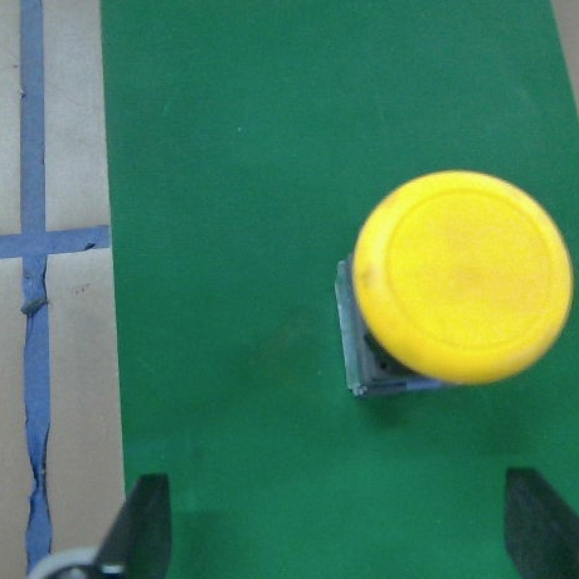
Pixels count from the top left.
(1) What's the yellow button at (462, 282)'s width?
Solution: about 4.7 centimeters
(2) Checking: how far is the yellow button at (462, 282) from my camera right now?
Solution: about 12.3 centimeters
